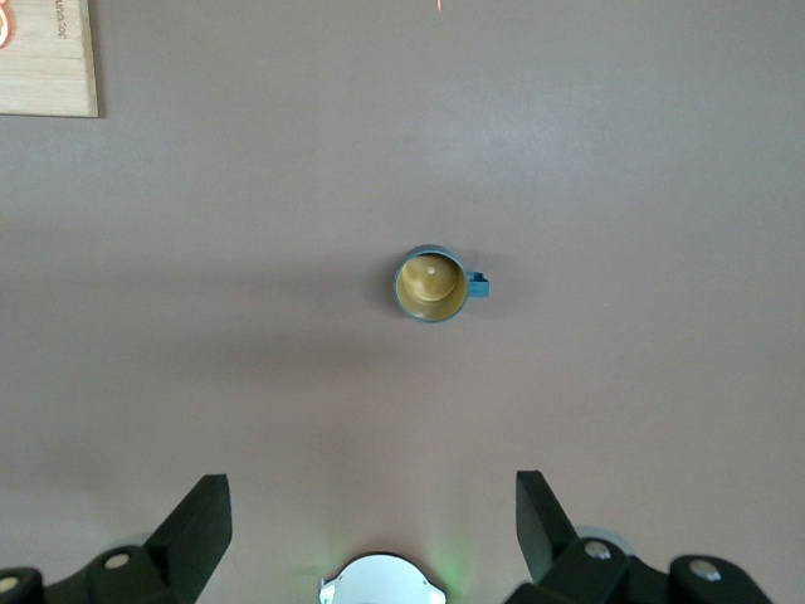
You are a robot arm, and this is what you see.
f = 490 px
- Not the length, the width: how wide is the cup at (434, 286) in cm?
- 9.7 cm.
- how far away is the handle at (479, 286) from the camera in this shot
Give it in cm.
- 58.6 cm.
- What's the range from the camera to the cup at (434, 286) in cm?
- 62.3 cm.
